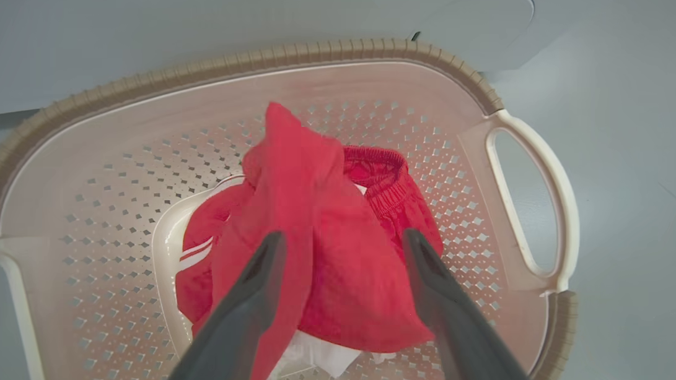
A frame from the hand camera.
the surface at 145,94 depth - 15 cm
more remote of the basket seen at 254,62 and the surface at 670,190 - the surface at 670,190
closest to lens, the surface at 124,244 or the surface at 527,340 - the surface at 527,340
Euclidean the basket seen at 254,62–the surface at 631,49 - 54 cm
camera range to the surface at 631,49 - 41 cm
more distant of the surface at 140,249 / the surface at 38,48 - the surface at 140,249
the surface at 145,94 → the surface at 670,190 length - 56 cm
